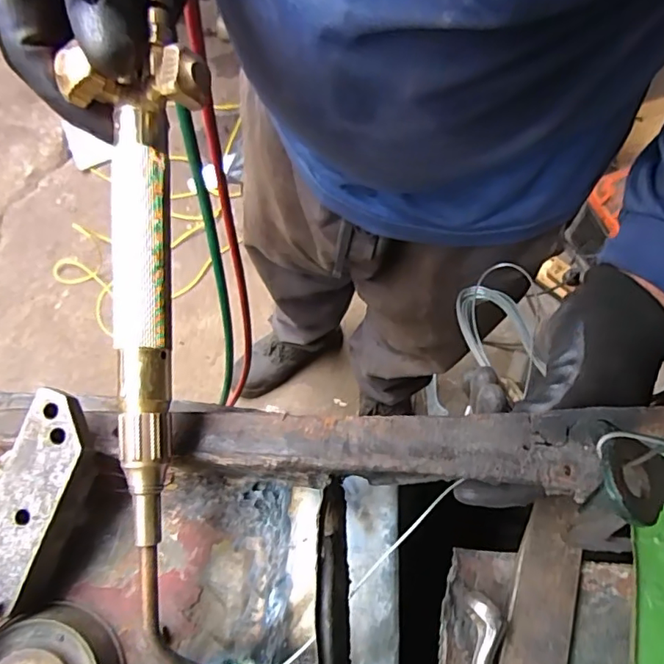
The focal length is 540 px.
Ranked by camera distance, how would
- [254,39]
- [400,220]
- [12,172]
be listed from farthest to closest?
[12,172], [400,220], [254,39]

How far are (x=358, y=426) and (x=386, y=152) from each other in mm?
199

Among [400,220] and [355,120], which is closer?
[355,120]

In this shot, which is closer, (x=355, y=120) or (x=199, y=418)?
(x=199, y=418)

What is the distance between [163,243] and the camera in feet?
0.93

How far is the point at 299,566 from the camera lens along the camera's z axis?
308 millimetres

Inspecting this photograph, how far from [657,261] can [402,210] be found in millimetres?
250

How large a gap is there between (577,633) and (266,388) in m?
1.03

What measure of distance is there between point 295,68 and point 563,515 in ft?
1.09

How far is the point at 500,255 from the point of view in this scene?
0.55 meters

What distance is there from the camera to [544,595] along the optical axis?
323mm

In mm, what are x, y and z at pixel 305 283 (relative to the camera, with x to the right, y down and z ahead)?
(-45, -80, 964)

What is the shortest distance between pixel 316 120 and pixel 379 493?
0.823ft

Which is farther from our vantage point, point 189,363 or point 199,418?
point 189,363

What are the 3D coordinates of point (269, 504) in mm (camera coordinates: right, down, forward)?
(-38, 107, 320)

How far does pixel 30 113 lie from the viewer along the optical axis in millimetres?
1798

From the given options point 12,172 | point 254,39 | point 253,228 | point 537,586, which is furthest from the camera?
point 12,172

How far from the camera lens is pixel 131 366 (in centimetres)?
27.1

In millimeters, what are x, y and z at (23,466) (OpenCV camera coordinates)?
(-159, 71, 278)

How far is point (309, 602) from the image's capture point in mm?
300

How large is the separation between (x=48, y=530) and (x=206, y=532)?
8.2cm

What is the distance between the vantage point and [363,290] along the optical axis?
0.72m

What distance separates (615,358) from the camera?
29.4cm
